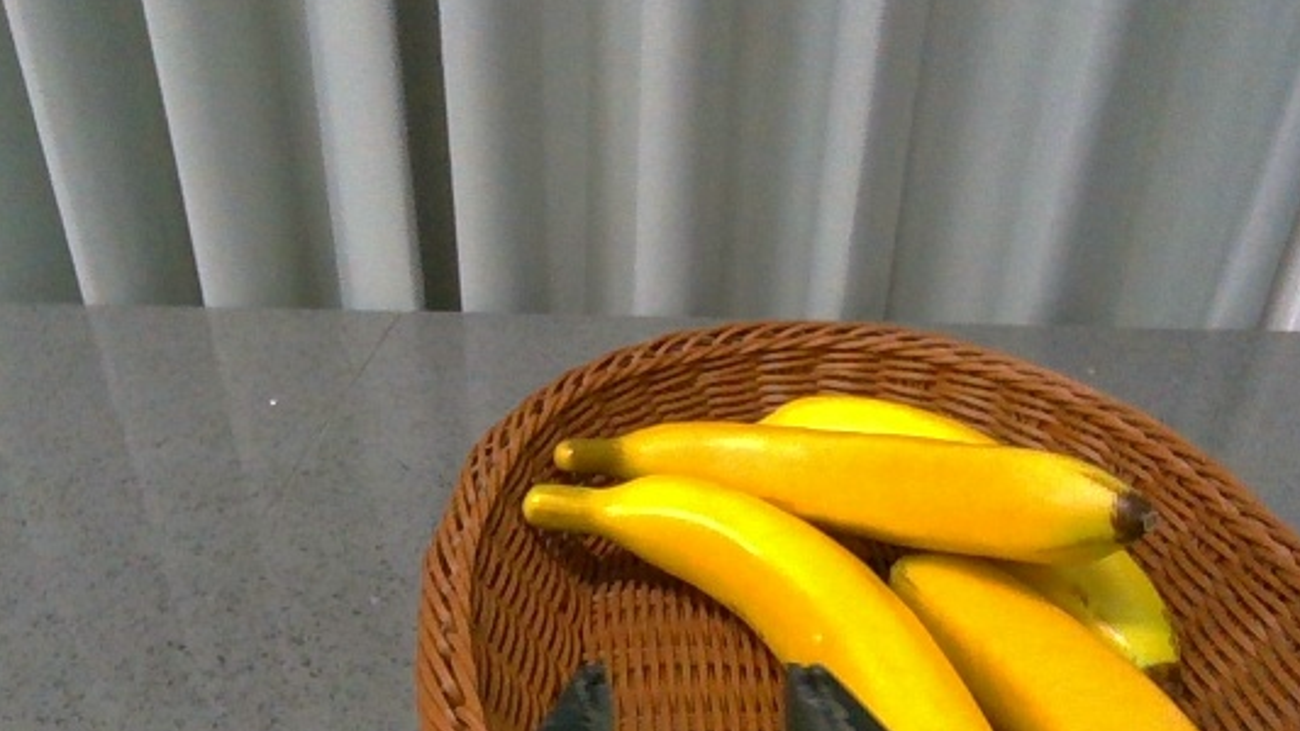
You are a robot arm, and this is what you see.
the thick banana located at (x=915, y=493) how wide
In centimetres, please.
3.2
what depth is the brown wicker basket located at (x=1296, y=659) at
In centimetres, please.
26.3
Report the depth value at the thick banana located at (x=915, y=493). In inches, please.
12.0
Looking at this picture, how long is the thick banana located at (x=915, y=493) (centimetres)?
19.0
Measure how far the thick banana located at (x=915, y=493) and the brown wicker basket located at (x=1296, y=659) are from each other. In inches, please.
4.3
